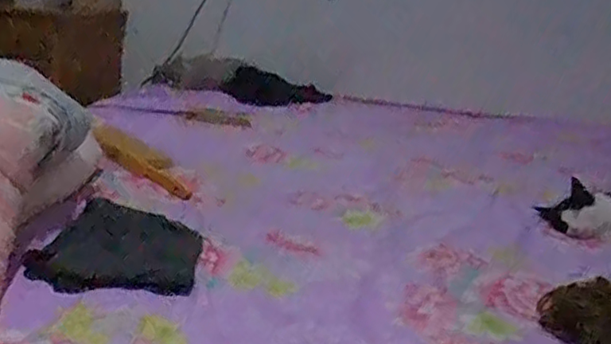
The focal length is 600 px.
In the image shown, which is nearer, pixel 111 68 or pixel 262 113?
pixel 262 113

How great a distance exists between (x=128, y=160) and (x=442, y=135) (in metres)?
0.958

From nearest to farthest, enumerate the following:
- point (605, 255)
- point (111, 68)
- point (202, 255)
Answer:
point (202, 255) → point (605, 255) → point (111, 68)

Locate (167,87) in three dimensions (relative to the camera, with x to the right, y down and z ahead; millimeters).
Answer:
(-413, -253, 1804)

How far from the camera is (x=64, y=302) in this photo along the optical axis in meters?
0.677

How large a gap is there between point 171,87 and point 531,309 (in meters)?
1.293

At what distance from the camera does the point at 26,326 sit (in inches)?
25.06

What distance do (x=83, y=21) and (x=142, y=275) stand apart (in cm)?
148.0

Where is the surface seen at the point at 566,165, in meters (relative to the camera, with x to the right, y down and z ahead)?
(0.659, -0.017, 1.523)

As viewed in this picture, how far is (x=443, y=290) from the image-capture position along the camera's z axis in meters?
0.821

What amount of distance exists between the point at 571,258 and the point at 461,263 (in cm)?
23.0

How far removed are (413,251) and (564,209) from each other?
0.312m

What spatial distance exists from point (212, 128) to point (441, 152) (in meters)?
0.691

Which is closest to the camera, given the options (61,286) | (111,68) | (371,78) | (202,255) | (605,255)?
(61,286)

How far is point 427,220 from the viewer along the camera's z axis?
42.09 inches

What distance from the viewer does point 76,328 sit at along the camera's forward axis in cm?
64.3

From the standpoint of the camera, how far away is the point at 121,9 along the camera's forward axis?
6.293 feet

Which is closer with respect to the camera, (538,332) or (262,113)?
(538,332)

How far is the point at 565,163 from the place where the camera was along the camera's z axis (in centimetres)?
151.3

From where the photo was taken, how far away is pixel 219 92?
175.4 cm

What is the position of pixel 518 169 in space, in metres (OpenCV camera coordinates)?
(0.565, -0.007, 1.603)

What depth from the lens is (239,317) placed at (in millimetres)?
708

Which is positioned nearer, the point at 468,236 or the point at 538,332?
the point at 538,332
